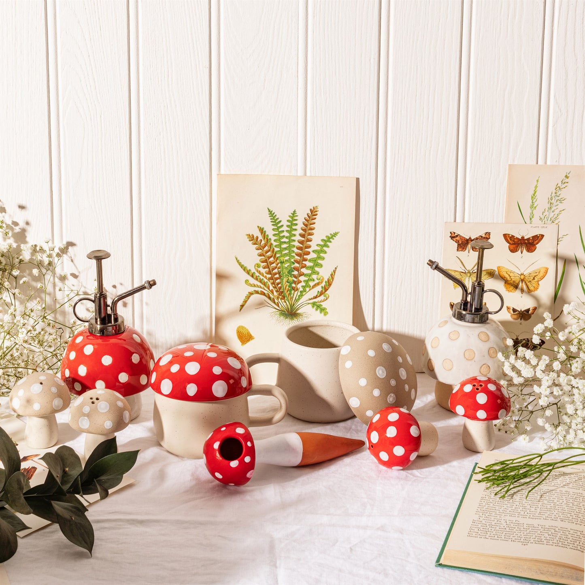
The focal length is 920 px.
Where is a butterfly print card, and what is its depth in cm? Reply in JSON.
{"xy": [505, 269], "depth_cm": 111.0}
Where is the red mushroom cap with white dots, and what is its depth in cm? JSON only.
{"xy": [201, 373], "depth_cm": 93.4}
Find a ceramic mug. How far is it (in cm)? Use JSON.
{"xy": [206, 418], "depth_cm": 94.0}
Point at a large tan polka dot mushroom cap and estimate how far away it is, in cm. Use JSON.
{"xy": [375, 374], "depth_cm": 97.3}
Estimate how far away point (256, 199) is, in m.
1.102
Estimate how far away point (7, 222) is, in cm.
111.2
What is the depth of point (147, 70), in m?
1.072
